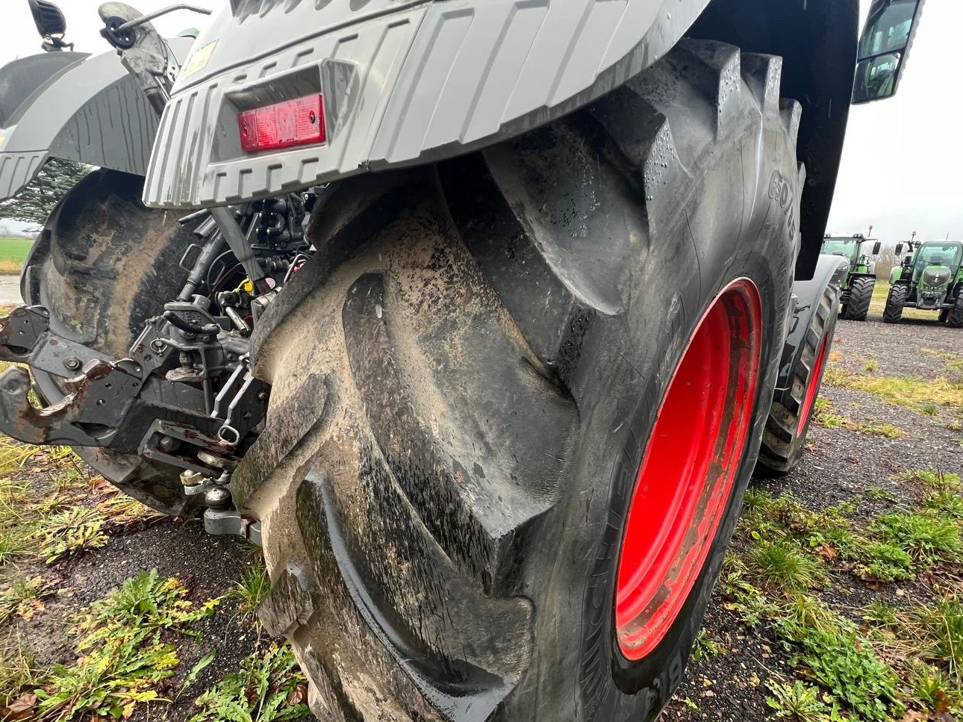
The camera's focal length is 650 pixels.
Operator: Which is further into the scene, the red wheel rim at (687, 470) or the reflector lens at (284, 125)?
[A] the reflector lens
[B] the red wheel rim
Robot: B
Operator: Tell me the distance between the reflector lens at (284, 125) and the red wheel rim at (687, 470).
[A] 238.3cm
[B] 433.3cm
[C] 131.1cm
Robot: C
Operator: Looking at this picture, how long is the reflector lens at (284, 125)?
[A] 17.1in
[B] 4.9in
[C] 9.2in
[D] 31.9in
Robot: B
